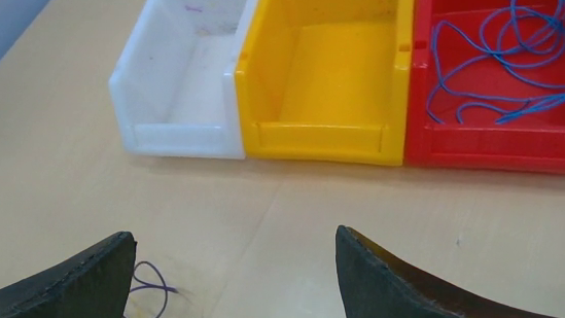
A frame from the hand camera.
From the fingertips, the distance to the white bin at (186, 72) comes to 320 mm.
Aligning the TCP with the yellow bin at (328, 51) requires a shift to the right.
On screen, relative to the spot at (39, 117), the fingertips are lower.
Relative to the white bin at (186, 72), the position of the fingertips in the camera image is lower.
